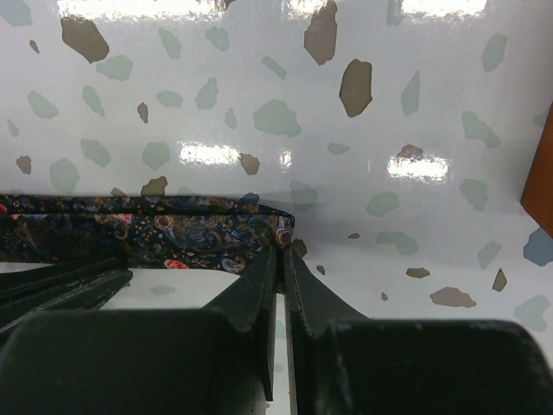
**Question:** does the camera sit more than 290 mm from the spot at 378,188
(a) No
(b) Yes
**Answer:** a

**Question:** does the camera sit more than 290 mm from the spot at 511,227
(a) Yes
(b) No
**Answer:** b

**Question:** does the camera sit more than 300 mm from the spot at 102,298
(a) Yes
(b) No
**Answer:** b

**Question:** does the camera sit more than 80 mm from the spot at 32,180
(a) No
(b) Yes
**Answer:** b

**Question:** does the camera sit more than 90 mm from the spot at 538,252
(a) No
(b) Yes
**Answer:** b

